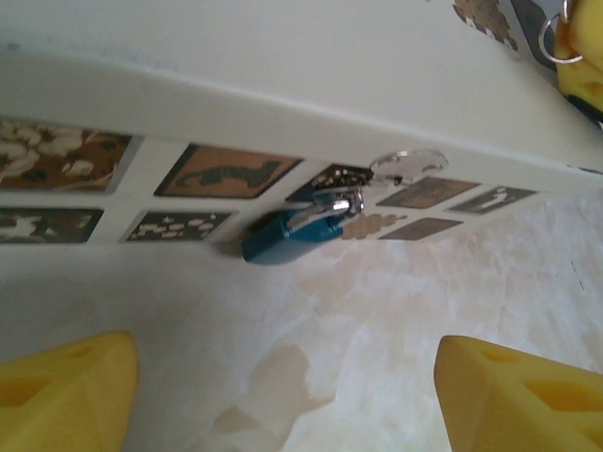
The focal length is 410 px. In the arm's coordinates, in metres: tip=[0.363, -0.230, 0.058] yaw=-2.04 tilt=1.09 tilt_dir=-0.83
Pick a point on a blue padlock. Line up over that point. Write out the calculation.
Blue padlock: pixel (297, 231)
Going straight down, the gripper lands at: (206, 376)
Offset right in the image ≈ 0.008 m
Offset up in the image ≈ 0.037 m
Image right, in the arm's axes = (cos(yaw), sin(yaw)) = (cos(-2.04), sin(-2.04)) = (-0.452, -0.892)
Image up, in the arm's axes = (-sin(yaw), cos(yaw)) = (0.892, -0.452)
Move = offset right × image right + offset up × image up = 0.008 × (-0.452, -0.892) + 0.037 × (0.892, -0.452) = (0.029, -0.024) m
Goal = tip + move = (0.363, -0.230) + (0.029, -0.024) = (0.392, -0.254) m
Distance to move = √(0.029² + (-0.024)²) = 0.038 m
Already lined up (within 0.02 m)? 0.038 ≥ 0.02, so no
